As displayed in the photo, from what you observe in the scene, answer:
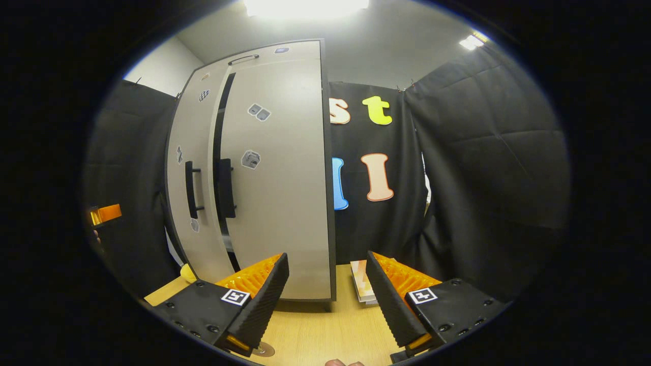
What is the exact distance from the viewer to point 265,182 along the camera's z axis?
320mm

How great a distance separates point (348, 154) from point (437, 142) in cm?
54.6

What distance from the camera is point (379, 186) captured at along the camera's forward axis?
0.95 meters

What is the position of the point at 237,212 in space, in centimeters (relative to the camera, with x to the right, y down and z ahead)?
(-19.6, 6.3, 31.2)

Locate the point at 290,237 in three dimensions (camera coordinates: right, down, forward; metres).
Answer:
(-0.083, 0.128, 0.345)

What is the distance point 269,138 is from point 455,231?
0.93m

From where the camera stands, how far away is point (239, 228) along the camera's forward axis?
31.7 cm

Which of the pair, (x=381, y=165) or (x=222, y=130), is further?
(x=381, y=165)

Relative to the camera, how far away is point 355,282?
20.96 inches

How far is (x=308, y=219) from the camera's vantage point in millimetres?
349

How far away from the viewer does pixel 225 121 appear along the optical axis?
283mm

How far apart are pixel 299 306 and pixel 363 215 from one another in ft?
2.20

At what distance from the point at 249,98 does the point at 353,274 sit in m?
0.77

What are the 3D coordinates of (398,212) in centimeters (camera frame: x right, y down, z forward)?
(46.4, 18.5, 96.9)

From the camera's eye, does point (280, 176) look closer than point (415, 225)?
Yes

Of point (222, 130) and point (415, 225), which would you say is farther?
point (415, 225)

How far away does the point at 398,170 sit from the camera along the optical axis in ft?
3.21

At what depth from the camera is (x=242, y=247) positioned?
32.2 centimetres

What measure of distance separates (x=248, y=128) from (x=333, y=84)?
91.8cm

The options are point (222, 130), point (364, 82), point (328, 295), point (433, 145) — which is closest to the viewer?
point (222, 130)

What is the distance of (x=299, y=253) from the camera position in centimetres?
35.4

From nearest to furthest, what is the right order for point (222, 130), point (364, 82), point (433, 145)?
point (222, 130) < point (433, 145) < point (364, 82)

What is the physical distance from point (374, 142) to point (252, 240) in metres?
0.90
